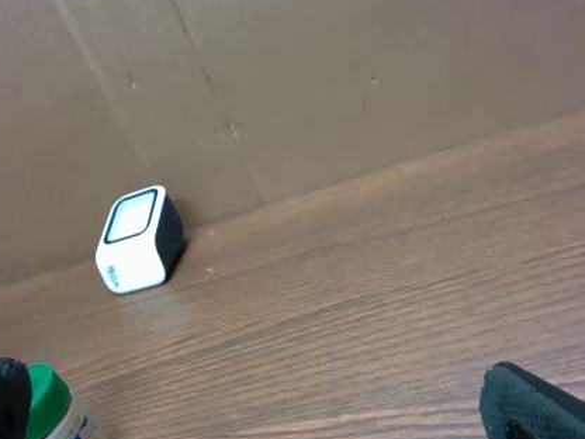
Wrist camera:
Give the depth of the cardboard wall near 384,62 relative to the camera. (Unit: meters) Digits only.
0.552
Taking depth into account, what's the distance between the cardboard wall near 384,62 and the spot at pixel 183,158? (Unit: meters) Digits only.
0.298
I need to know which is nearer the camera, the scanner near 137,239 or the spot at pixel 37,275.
scanner near 137,239
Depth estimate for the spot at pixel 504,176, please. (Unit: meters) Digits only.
0.490
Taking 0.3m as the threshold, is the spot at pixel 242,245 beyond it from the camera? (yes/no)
Yes
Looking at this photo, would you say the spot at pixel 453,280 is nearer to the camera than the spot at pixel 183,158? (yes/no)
Yes
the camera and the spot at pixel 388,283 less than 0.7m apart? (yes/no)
Yes
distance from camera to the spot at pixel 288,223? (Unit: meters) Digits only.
0.579
